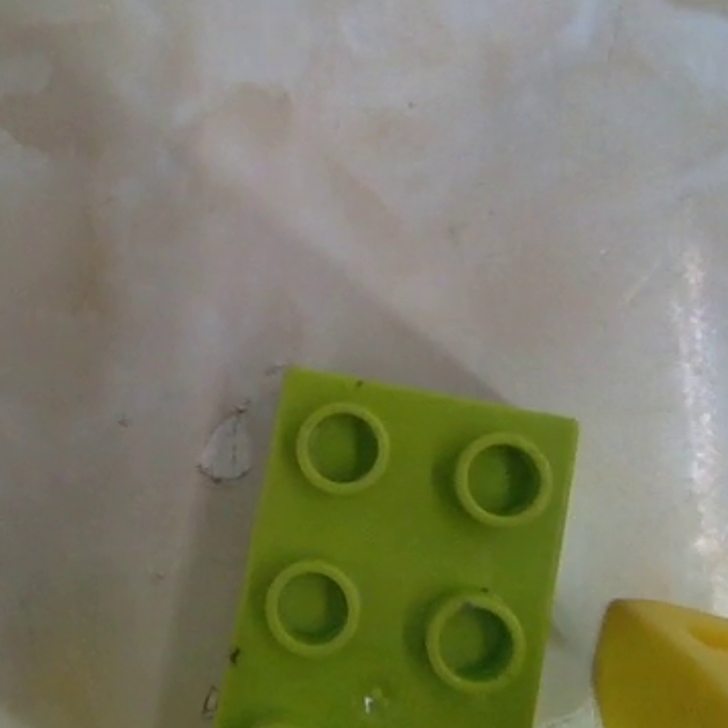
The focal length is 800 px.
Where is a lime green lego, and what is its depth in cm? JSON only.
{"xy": [385, 680], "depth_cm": 7.9}
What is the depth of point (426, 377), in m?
0.103
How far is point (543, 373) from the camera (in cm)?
10.2
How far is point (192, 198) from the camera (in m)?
0.110
